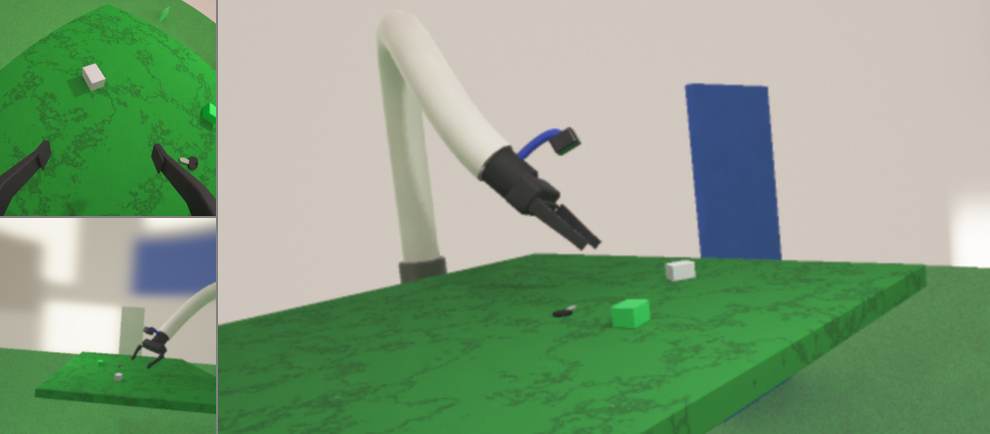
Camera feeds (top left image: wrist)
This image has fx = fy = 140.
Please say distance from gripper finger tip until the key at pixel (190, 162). 16.0 cm
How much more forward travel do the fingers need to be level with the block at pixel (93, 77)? 10.0 cm
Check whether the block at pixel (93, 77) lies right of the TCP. No
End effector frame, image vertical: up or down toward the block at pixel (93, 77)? Up
